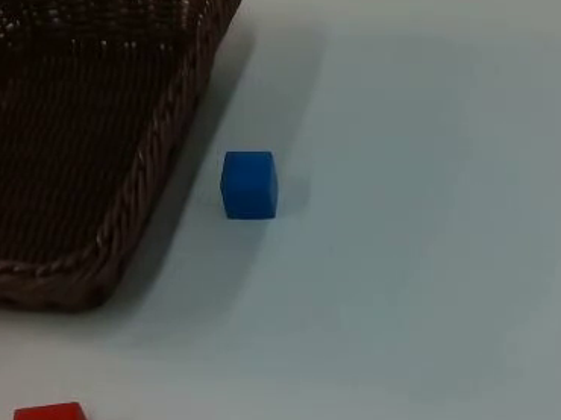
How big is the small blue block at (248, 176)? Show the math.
Actual size ≈ 3.9 cm
Endpoints: (248, 152), (248, 219)
Size in pixels = 219 - 152 = 67 px
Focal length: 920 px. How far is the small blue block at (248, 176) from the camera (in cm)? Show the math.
Depth = focal length * actual size / size in pixels = 920 * 3.9 / 67 = 53.6 cm
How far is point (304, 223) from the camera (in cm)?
54.3
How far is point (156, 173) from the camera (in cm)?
51.3
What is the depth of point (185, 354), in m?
0.484
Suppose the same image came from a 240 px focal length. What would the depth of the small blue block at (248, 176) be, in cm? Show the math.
Depth = focal length * actual size / size in pixels = 240 * 3.9 / 67 = 14.0 cm
